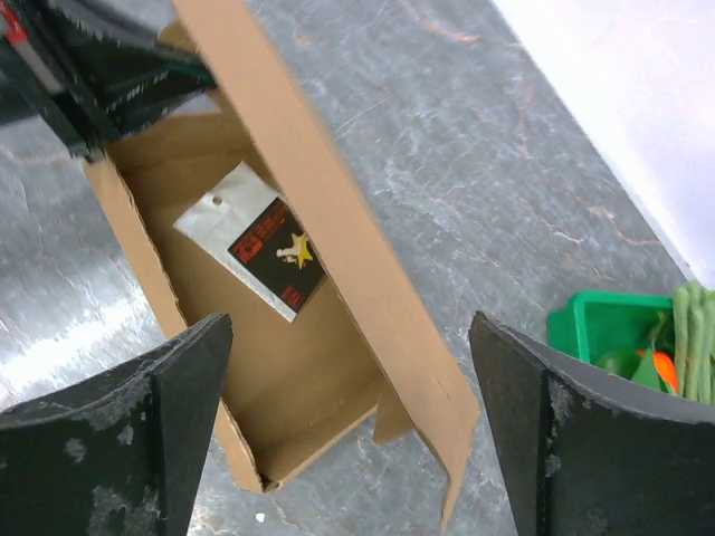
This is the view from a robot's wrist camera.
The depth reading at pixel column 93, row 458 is 7 cm.
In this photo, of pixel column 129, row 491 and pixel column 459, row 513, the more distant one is pixel column 459, row 513.
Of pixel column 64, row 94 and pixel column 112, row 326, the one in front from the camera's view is pixel column 64, row 94.
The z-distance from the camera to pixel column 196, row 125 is 34 cm.
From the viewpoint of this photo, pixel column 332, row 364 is 39 cm away.
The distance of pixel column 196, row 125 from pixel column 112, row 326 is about 18 cm.
